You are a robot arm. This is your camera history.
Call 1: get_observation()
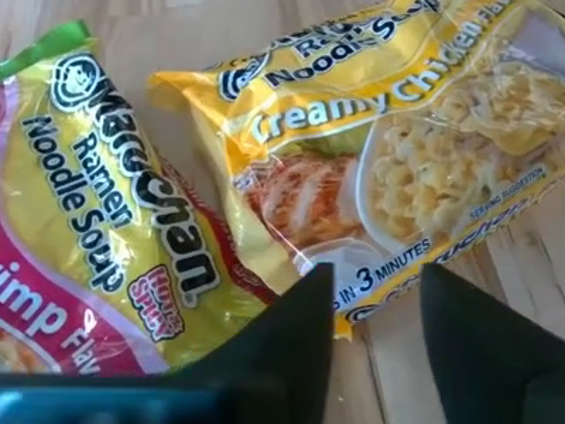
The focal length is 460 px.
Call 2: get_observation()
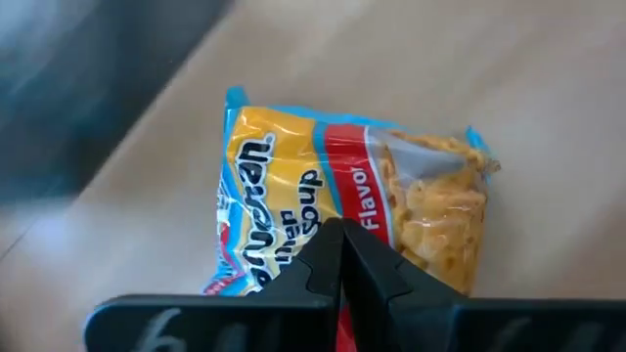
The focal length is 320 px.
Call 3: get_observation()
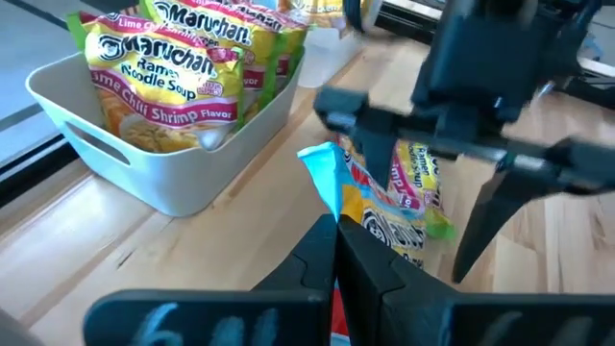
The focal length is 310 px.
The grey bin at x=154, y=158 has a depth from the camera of 19.0 centimetres.
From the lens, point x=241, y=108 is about 25.2 centimetres away.
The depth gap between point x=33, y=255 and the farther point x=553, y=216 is 9.5 centimetres.
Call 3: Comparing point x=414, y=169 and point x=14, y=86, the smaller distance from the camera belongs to point x=414, y=169.
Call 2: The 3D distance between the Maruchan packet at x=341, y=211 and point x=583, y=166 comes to 10.1 centimetres.
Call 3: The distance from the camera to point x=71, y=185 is 25.7 centimetres.
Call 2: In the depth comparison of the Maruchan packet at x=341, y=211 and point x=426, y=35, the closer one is the Maruchan packet at x=341, y=211.
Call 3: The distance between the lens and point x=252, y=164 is 30.0 centimetres.
